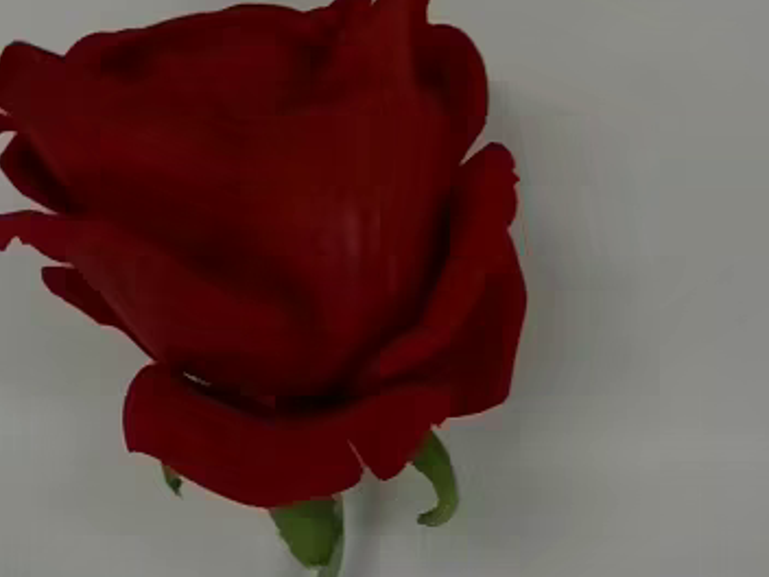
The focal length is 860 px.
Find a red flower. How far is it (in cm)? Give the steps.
Location: (300, 256)
Edge pixels: (203, 17), (295, 500)
Apparent span = √((295 - 203)² + (500 - 17)²) = 492 px
True span ≈ 6.7 cm
Distance = focal length × true span / apparent span = 860 × 6.7 / 492 = 11.7 cm
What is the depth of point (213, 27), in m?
0.117
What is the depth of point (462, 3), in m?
0.162
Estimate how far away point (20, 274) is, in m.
0.184
